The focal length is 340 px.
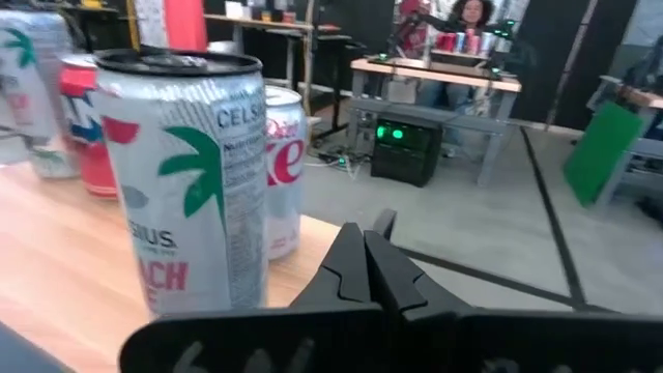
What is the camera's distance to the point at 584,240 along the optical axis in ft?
6.731

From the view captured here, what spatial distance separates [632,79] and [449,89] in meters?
1.436

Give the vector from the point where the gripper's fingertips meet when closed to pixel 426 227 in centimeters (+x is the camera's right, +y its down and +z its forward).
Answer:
(54.9, 22.5, 197.2)

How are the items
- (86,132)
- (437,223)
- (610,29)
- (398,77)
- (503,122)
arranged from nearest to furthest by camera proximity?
(86,132)
(437,223)
(503,122)
(398,77)
(610,29)

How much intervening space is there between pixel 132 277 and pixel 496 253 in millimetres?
1988

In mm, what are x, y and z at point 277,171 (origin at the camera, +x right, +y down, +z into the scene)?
(-39, -11, 220)

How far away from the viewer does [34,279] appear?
218mm

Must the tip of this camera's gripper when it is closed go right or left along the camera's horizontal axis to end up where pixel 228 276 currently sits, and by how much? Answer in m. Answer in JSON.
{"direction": "left", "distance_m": 0.054}

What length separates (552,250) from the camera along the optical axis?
1.941 meters

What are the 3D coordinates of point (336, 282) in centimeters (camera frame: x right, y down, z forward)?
(0.0, 1.9, 6.9)

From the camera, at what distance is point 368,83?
9.348ft

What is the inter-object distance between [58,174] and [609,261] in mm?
2426

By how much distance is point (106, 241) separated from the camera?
0.258m

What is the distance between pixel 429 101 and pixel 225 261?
316.5cm

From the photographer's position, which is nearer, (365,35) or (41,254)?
(41,254)

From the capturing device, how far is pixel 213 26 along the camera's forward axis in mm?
4584

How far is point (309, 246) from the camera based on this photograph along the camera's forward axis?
27.1 centimetres

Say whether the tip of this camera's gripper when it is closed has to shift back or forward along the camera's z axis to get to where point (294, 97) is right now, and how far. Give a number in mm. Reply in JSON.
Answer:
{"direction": "forward", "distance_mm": 114}

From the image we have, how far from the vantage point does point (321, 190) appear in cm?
242.0

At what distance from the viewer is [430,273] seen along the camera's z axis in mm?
1700

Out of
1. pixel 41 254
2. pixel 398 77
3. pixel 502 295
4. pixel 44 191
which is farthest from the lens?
pixel 398 77

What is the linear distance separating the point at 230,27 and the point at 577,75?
4286 mm

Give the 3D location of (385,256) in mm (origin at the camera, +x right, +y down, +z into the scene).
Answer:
(12, 17, 83)

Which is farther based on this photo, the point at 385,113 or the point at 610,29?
the point at 610,29

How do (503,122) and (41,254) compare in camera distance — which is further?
(503,122)

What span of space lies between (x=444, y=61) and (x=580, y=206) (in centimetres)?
147.6

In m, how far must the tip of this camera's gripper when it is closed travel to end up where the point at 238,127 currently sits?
0.058
